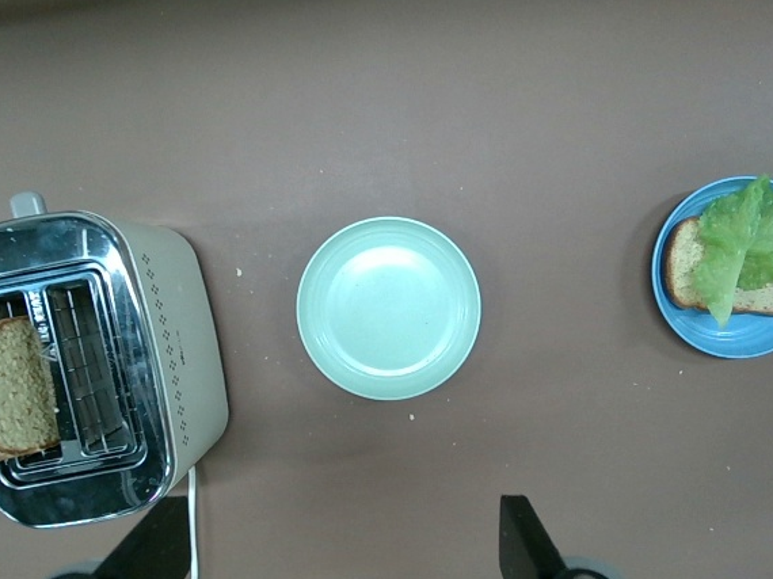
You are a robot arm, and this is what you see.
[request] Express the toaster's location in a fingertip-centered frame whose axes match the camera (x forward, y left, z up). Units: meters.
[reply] (0.241, 0.198, 0.072)
